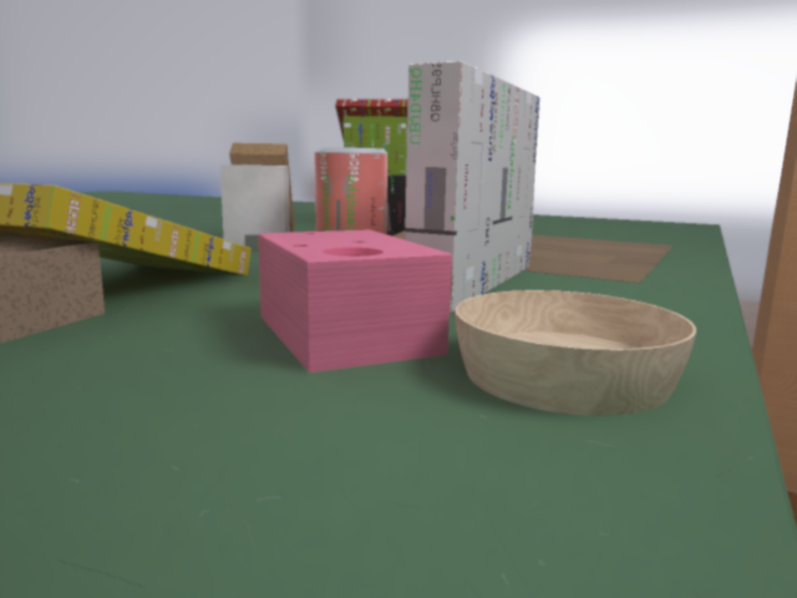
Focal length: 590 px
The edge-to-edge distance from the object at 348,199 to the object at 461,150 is 11.2 centimeters.
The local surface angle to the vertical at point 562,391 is 16°.
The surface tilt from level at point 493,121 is 90°.
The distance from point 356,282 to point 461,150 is 14.2 centimeters.
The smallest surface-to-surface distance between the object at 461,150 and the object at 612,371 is 6.9 centimeters.
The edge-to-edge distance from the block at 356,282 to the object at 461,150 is 2.2 centimeters.
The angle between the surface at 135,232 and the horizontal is 90°.
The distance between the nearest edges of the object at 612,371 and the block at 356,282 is 0.7 centimeters.
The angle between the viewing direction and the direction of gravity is 77°.
